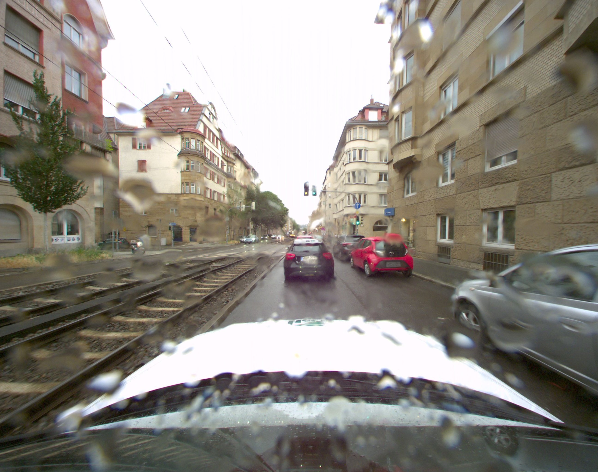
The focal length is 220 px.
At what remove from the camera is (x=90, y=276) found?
7930 millimetres

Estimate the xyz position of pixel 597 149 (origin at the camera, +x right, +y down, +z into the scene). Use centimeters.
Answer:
(678, -193, 516)

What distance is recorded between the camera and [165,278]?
842 cm

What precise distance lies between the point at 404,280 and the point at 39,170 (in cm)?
1620

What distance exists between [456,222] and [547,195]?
12.3 ft

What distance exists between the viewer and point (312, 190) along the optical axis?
68.4 ft

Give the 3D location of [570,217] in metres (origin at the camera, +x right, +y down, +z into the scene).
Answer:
(6.80, -0.42, 5.69)

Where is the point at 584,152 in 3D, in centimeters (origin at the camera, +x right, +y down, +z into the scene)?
(677, -195, 537)

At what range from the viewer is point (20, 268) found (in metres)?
9.37

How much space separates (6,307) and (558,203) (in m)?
13.7

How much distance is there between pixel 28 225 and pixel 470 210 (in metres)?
23.6

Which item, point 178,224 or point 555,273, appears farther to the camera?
point 178,224

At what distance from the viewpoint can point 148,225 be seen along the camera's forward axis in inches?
1320

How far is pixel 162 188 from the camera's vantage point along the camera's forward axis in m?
33.3

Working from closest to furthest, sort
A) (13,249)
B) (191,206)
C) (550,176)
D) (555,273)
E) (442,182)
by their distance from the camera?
(555,273) < (550,176) < (442,182) < (13,249) < (191,206)

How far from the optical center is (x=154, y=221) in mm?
33385

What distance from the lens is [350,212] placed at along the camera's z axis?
33193 mm

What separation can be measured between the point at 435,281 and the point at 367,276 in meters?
2.20

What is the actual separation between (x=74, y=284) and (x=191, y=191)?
1143 inches

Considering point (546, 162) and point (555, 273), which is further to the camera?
point (546, 162)

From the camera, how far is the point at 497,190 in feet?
25.7

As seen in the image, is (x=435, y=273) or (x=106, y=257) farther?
(x=106, y=257)

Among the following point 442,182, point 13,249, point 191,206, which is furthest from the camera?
point 191,206
